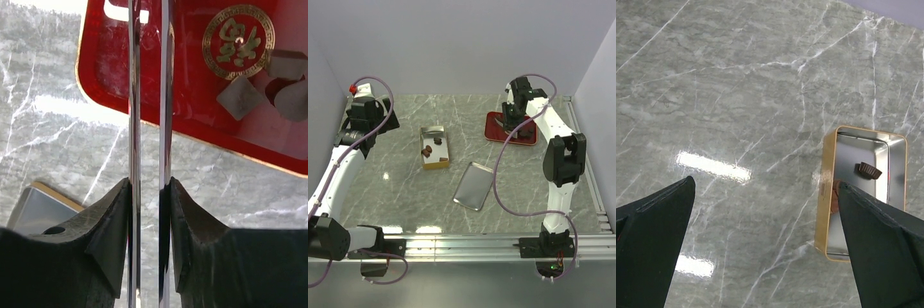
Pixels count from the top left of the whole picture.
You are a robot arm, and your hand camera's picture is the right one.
To center the gripper on the tin at <829, 193>, go left or right?
=> right
Given the gripper's current pointing direction, how far ahead of the fingertips is the tin at <829, 193> in cm?
=> 10.7
